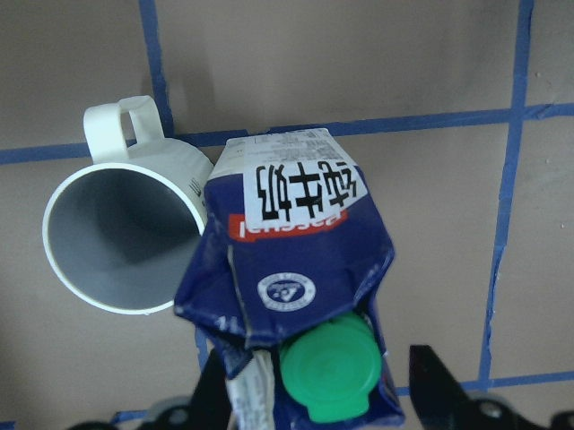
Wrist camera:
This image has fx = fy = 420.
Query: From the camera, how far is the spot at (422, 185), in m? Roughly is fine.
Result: Around 0.31 metres
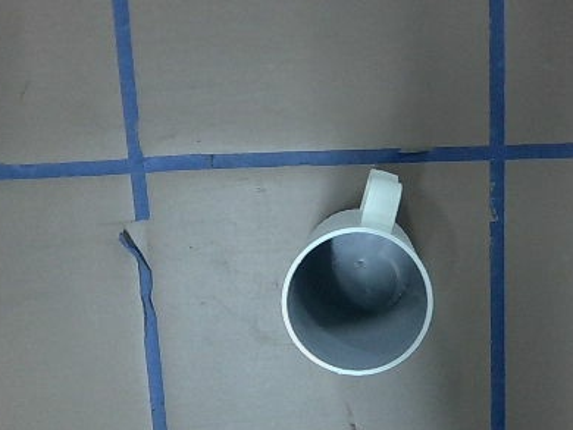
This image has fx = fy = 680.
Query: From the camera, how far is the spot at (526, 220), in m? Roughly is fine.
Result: Around 0.45 metres
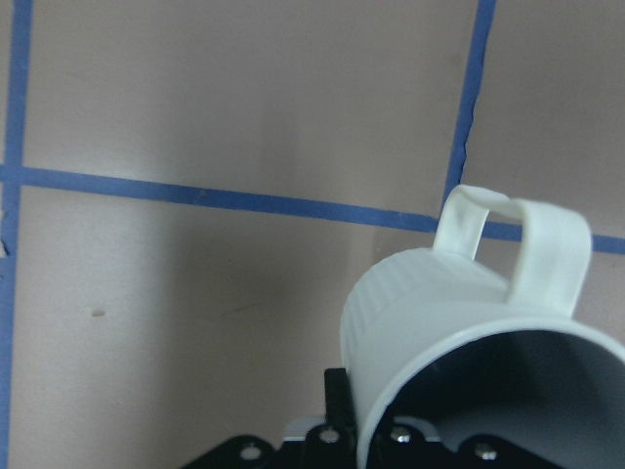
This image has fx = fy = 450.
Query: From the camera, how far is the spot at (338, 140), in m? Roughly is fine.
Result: Around 0.23 metres
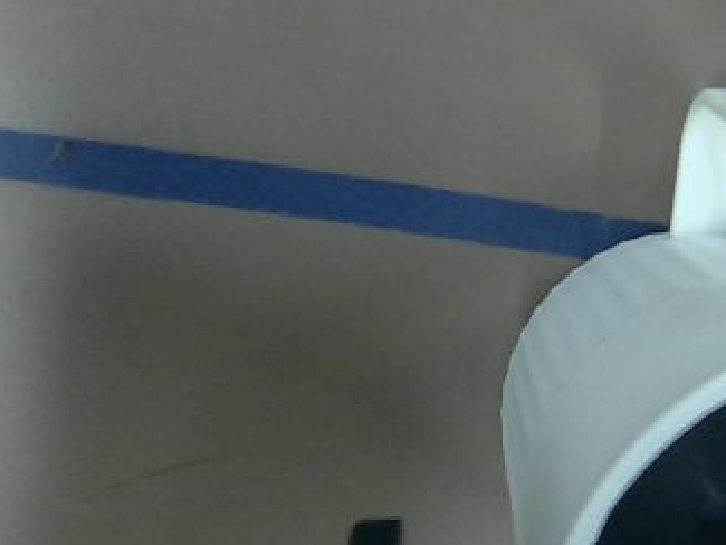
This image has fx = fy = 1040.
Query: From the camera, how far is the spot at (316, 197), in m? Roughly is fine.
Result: Around 0.21 metres
